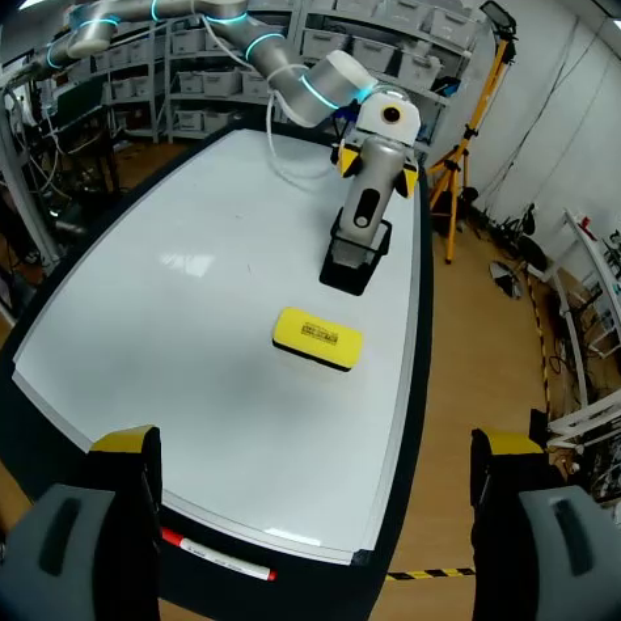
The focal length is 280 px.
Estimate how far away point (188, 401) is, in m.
0.29
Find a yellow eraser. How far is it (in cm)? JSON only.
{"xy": [307, 336], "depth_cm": 34.1}
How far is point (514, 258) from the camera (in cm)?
207.4
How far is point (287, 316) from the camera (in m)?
0.35
